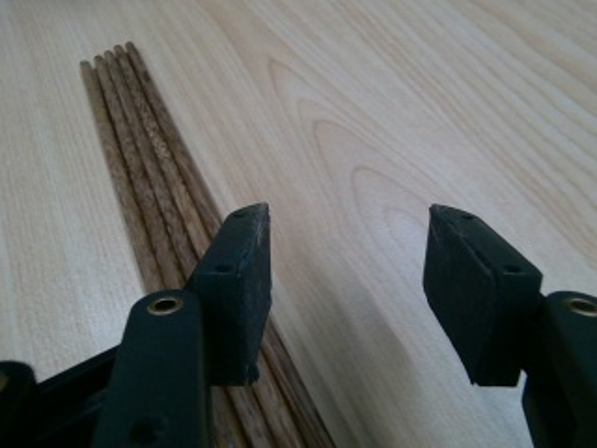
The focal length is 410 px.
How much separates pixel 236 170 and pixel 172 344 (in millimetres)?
105

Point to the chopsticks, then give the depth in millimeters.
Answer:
(150, 187), 154 millimeters

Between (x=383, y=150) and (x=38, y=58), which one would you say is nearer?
(x=383, y=150)

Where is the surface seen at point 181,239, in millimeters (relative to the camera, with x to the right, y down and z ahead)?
(-40, 5, 140)

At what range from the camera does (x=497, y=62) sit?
0.182 m

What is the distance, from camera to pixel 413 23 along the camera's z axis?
20.2cm

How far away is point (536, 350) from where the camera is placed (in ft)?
0.225

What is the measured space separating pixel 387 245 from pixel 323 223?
0.077 feet

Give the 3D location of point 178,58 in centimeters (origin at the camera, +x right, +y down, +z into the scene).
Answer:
(-5.8, -8.0, 19.8)

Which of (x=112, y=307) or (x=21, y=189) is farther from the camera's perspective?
(x=21, y=189)

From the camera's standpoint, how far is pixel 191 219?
14.4 centimetres

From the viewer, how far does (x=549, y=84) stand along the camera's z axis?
173 mm

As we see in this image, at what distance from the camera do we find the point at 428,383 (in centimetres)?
11.4

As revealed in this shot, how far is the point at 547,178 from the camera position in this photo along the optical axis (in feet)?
0.485

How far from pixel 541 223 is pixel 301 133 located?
0.317 ft

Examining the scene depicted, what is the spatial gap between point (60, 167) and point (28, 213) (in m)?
0.023

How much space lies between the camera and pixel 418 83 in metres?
0.179

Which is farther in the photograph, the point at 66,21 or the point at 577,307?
the point at 66,21
